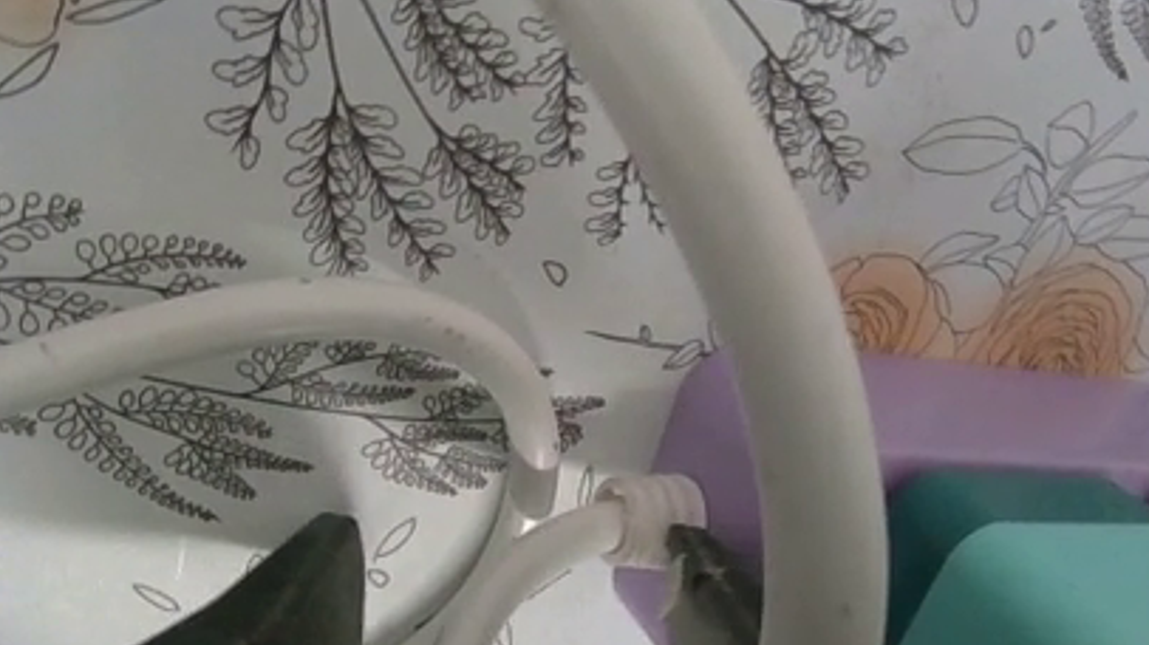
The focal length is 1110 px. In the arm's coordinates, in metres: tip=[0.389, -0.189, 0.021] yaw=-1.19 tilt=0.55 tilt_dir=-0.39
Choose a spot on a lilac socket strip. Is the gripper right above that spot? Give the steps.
Lilac socket strip: pixel (949, 414)
Going straight down, the gripper lands at: (508, 537)
Offset right in the image ≈ 0.060 m
Offset up in the image ≈ 0.013 m
Image right, in the arm's axes = (cos(yaw), sin(yaw)) = (cos(-1.19), sin(-1.19)) = (0.372, -0.928)
Image up, in the arm's axes = (-sin(yaw), cos(yaw)) = (0.928, 0.372)
Move = offset right × image right + offset up × image up = 0.060 × (0.372, -0.928) + 0.013 × (0.928, 0.372) = (0.034, -0.051) m
New position = tip + move = (0.389, -0.189) + (0.034, -0.051) = (0.423, -0.240) m
Distance to move = √(0.034² + (-0.051)²) = 0.061 m
Lined up (within 0.02 m)? 0.061 ≥ 0.02, so no
